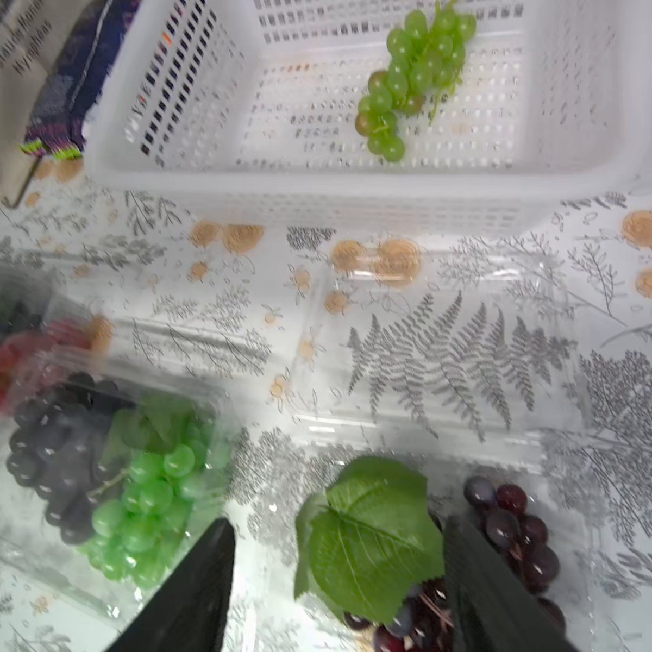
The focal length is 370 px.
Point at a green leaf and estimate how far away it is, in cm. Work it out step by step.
Position in the image: (374, 539)
Edge pixels: (320, 588), (425, 492)
Size in the image = √((425 - 320)² + (588 - 492)²) = 142 px
Physical size ≈ 7.0 cm
Depth = focal length · physical size / size in the image = 370 · 7.0 / 142 = 18.2 cm
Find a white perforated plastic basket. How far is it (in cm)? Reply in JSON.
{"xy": [237, 85], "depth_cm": 37.2}
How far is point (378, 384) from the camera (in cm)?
26.9
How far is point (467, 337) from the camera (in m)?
0.26
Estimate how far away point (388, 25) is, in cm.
34.9
